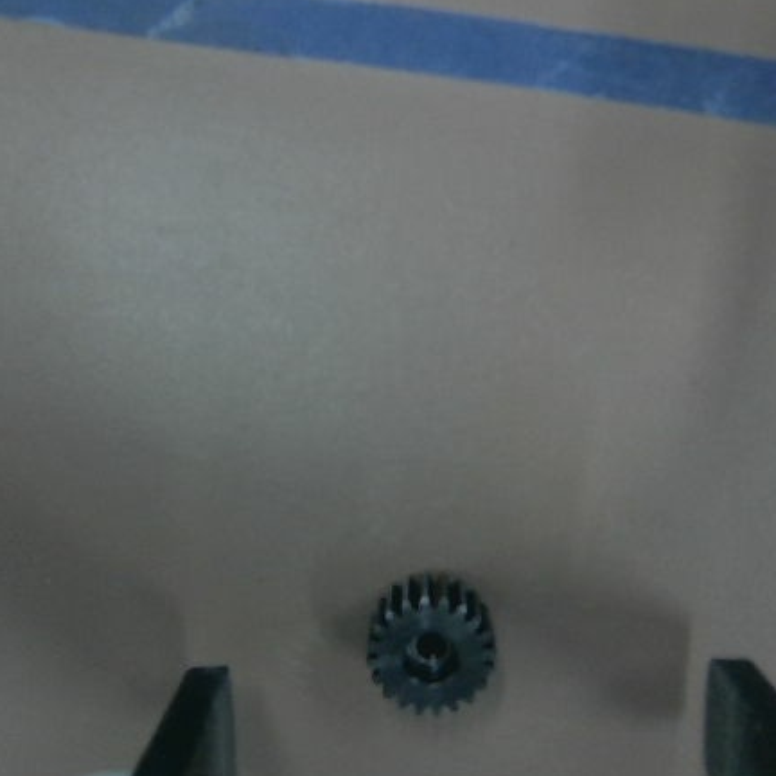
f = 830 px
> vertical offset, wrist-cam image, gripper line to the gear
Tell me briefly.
Just 1.6 cm up.
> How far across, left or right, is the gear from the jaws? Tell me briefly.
0.7 cm to the left, approximately.
